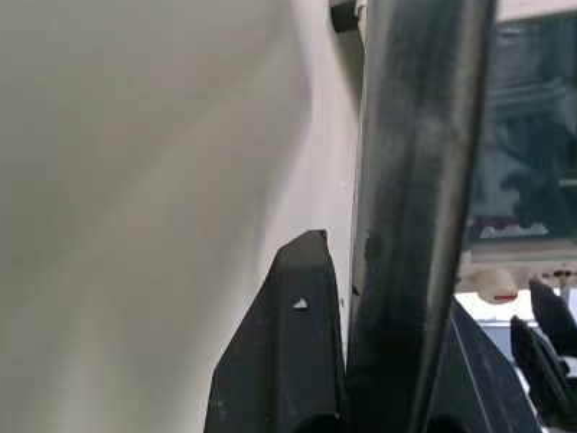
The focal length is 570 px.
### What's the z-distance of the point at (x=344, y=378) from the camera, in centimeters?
6.7 cm

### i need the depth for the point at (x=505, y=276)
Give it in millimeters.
509 mm

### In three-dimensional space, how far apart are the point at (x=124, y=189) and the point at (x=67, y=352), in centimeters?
4.2 cm

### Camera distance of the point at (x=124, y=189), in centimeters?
14.4 cm

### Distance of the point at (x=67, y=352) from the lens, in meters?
0.123 m

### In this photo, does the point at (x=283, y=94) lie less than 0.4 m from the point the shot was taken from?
Yes

